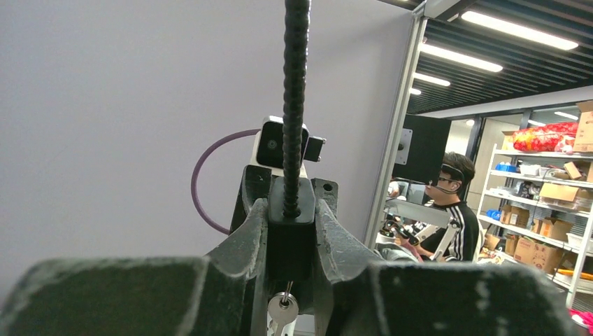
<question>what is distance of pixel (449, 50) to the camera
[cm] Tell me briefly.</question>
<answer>347.7cm or so.</answer>
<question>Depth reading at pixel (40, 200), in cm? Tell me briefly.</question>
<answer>72.4cm from the camera.</answer>
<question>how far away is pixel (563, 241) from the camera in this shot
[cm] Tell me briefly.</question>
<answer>Somewhere near 342.3cm.</answer>
